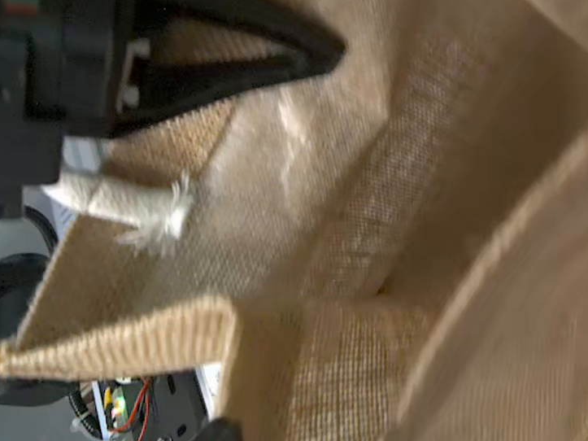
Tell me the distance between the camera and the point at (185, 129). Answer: roughly 189 millimetres
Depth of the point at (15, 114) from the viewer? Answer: roughly 130 millimetres
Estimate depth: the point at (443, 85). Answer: roughly 196 millimetres
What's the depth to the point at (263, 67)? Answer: roughly 176 millimetres
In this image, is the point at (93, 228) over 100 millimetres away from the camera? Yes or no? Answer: yes
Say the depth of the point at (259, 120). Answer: roughly 195 millimetres
